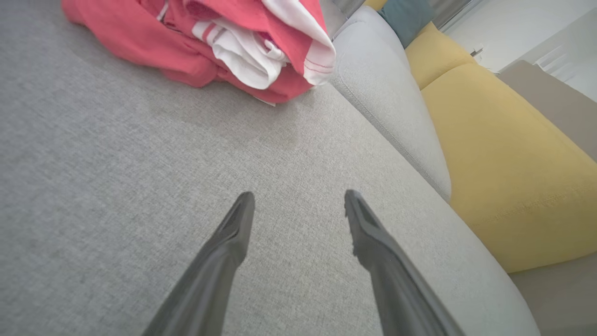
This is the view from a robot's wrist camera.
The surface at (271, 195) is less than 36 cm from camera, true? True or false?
True.

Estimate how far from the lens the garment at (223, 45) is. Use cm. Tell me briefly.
Measured from the camera, the garment at (223, 45) is 15.1 cm away.

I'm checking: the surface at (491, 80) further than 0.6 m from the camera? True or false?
True.

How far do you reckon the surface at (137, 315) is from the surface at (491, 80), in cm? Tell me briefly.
The real-world distance between the surface at (137, 315) and the surface at (491, 80) is approximately 144.6 cm.

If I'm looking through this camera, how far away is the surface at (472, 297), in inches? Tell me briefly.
From the lens, the surface at (472, 297) is about 11.8 in away.

